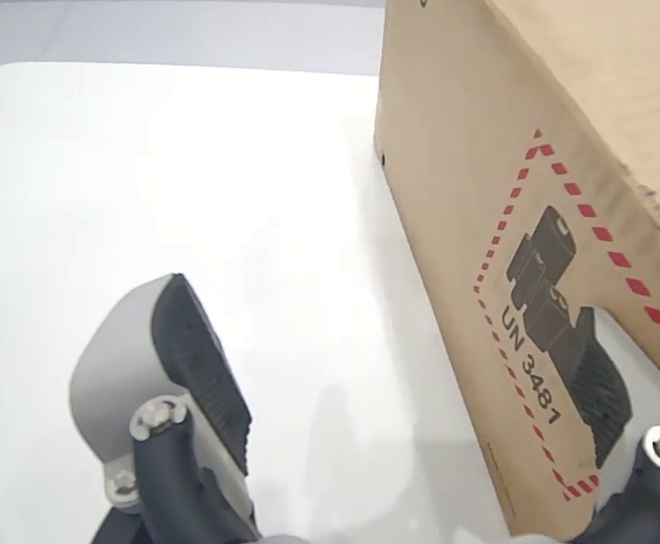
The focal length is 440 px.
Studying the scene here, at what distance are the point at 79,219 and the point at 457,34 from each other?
0.258 meters

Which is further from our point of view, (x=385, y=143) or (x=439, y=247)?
(x=385, y=143)

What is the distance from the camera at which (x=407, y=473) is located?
8.21 inches

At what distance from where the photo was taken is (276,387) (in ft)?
0.778

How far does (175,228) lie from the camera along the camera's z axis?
0.302 metres

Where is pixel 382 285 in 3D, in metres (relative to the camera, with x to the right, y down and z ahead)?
(0.033, 0.008, 0.274)

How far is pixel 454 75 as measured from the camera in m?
0.175

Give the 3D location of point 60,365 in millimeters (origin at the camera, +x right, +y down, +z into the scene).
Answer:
(-139, 49, 247)

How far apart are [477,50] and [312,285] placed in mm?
165

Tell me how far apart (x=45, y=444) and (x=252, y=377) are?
0.099 meters

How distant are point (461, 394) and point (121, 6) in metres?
2.054

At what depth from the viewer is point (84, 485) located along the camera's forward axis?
8.33 inches

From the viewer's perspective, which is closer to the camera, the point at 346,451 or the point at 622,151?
the point at 622,151

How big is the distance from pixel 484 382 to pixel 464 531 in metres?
0.071

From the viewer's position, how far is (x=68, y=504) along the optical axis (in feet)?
0.679

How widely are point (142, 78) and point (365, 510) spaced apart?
1.240 feet

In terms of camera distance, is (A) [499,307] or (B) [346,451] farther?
(B) [346,451]

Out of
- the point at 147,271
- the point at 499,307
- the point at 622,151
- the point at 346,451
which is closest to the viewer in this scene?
the point at 622,151

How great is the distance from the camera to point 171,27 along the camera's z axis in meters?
1.702

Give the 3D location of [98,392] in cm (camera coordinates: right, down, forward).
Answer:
(-4.4, 2.3, 8.9)

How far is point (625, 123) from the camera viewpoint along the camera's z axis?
9.7cm

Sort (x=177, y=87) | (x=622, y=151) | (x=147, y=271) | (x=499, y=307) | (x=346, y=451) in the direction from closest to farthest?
(x=622, y=151) < (x=499, y=307) < (x=346, y=451) < (x=147, y=271) < (x=177, y=87)

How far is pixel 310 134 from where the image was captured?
361mm
